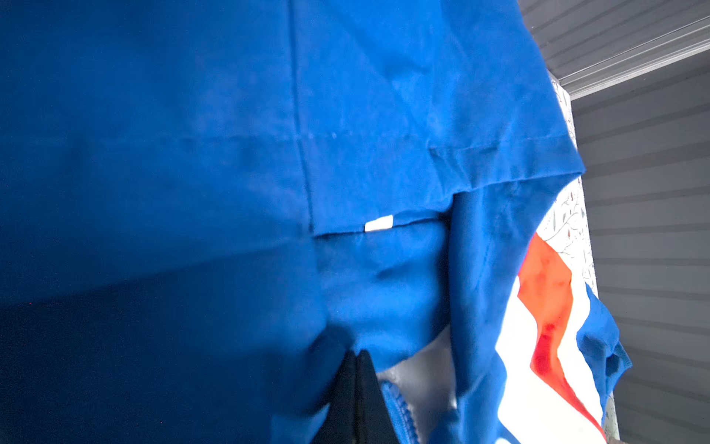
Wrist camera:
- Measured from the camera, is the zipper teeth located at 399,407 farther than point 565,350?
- no
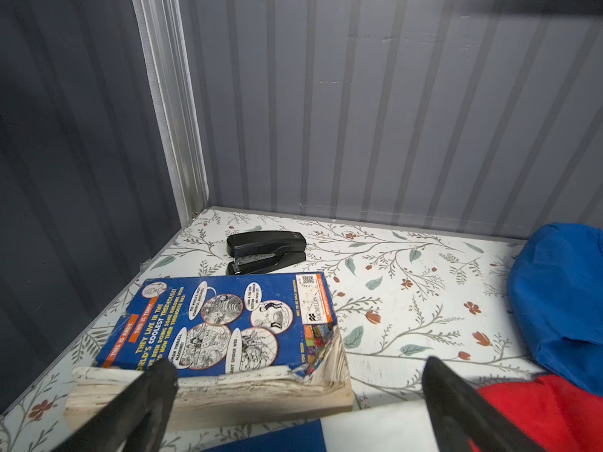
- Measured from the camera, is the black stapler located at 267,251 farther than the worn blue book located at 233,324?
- yes
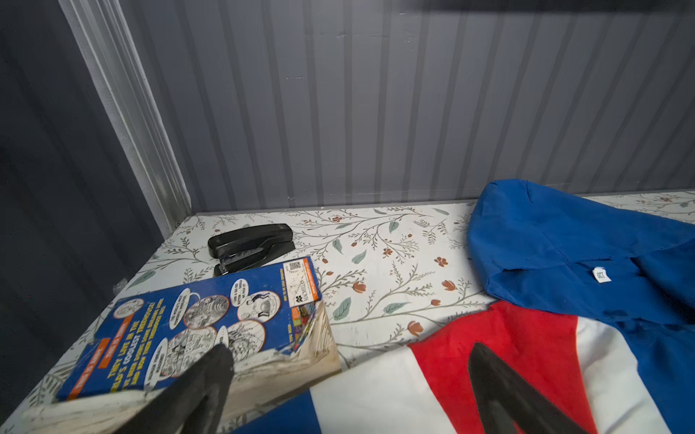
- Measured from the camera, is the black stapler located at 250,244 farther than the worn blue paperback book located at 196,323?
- yes
